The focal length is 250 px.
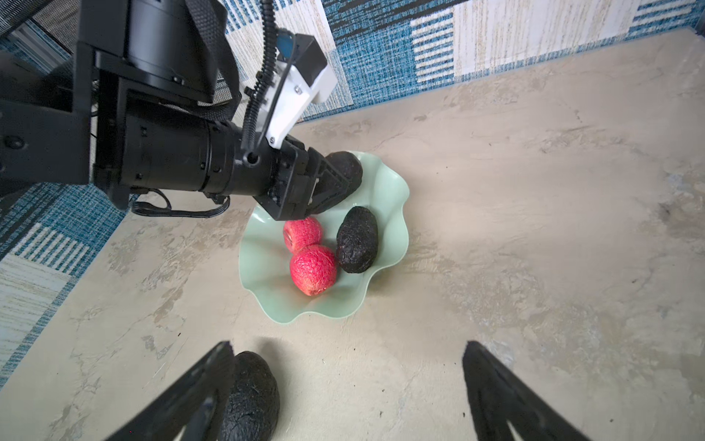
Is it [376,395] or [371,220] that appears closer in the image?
[376,395]

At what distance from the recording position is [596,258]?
24.3cm

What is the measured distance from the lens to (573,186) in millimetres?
288

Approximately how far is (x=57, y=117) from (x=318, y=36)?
17.87 inches

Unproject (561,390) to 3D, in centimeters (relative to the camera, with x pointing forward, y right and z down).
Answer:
(20.3, 17.4, 13.3)

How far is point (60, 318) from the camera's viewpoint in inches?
19.24

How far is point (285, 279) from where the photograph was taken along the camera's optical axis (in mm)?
327

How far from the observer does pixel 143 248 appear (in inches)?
20.51

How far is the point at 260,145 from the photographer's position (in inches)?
8.24

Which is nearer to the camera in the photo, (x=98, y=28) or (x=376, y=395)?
(x=98, y=28)

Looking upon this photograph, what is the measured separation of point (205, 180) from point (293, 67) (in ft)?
0.368

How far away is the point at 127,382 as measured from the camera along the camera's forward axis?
0.351 m

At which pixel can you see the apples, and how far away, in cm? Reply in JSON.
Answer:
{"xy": [313, 269], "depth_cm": 28.5}

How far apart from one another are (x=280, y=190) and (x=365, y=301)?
16.1 centimetres

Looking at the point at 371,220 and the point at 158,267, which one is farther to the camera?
the point at 158,267

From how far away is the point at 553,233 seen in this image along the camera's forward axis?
0.268 meters

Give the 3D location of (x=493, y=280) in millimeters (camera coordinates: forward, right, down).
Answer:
(263, 154, 63)

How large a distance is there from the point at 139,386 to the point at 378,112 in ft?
1.849
